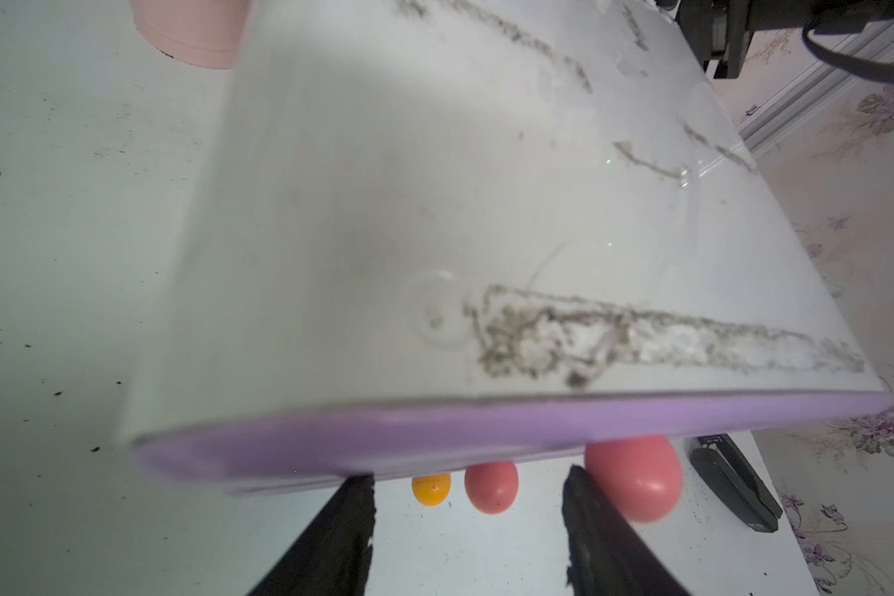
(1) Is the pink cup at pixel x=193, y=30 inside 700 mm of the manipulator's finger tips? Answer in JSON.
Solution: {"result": true}
